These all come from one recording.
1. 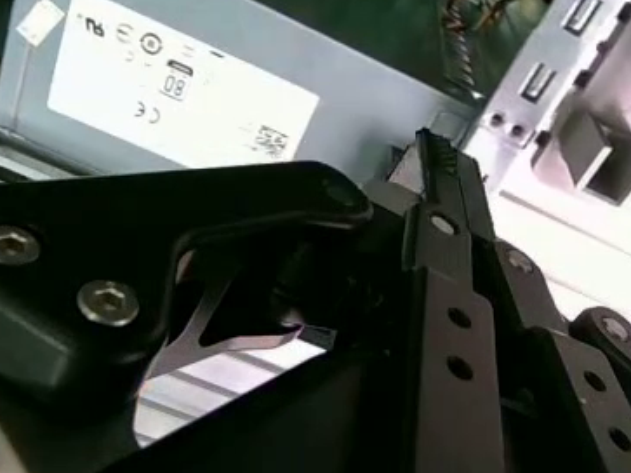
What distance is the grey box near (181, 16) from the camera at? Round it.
21cm

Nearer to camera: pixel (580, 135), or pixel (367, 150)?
Pixel (367, 150)

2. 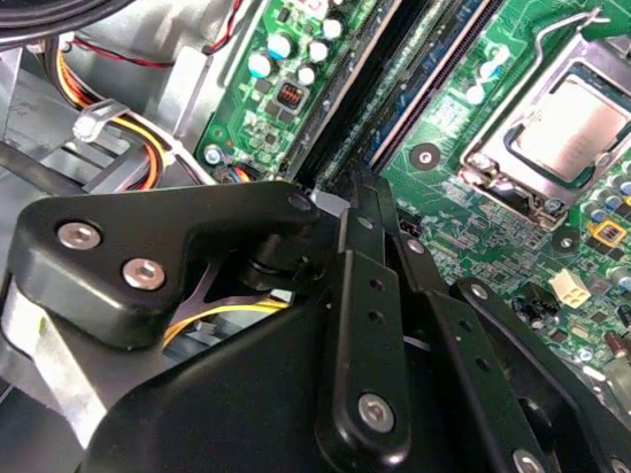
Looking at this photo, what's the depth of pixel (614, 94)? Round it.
16cm

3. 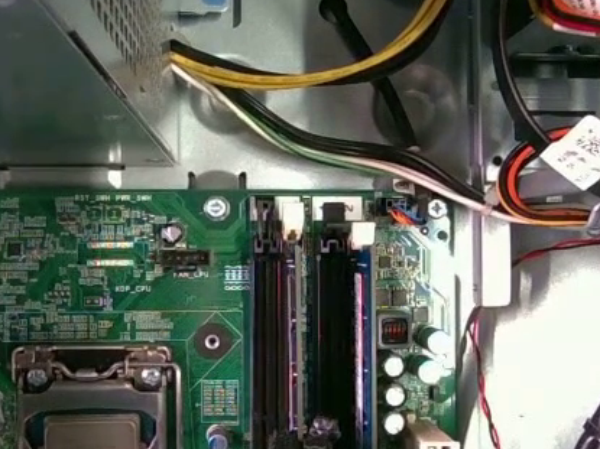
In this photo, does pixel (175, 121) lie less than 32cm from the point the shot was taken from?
Yes

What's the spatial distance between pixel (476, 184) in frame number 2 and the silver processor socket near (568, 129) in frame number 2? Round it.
4cm

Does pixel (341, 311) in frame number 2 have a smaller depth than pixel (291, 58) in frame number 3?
Yes

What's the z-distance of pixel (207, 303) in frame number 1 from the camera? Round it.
11cm

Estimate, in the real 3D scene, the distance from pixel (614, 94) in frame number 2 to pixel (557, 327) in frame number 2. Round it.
12cm

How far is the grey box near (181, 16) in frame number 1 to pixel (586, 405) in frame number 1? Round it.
17cm

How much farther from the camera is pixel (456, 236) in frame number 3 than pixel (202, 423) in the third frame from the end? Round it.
13cm

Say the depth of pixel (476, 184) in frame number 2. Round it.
18cm

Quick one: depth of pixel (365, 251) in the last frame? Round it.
17cm

